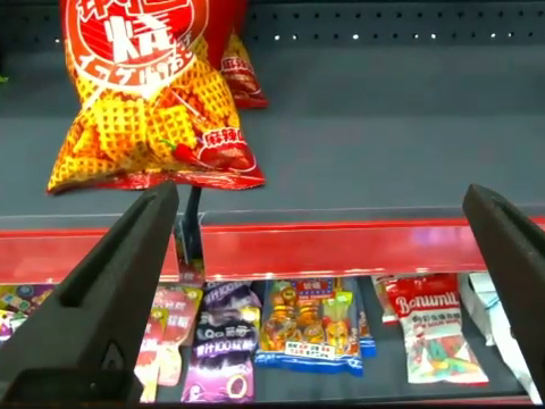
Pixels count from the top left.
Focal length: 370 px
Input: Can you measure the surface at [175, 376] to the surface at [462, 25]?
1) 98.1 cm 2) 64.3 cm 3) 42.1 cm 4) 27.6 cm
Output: 2
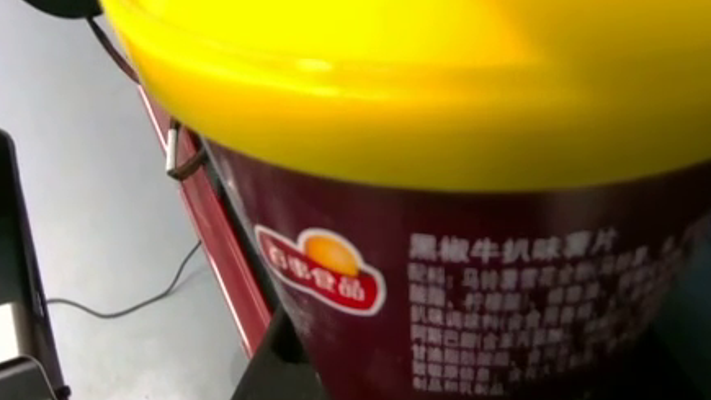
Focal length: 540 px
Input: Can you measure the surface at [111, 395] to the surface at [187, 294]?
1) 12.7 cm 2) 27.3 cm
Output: 2
